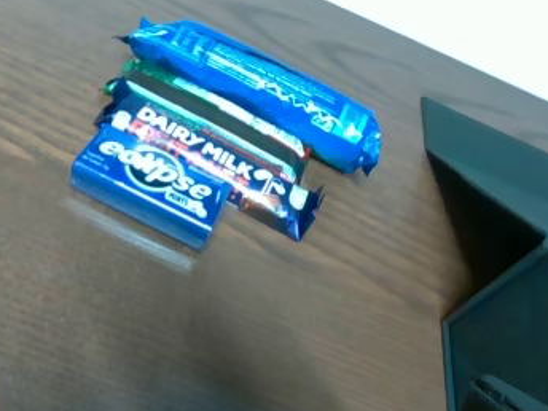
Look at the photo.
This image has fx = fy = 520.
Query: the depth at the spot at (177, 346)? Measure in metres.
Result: 0.233
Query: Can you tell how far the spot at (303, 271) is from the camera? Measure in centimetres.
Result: 29.5
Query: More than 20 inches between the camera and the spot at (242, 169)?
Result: no
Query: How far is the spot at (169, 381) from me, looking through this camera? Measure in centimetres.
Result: 22.1
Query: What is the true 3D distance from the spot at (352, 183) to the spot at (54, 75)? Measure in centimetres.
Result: 20.9
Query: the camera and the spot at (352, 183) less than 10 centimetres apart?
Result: no
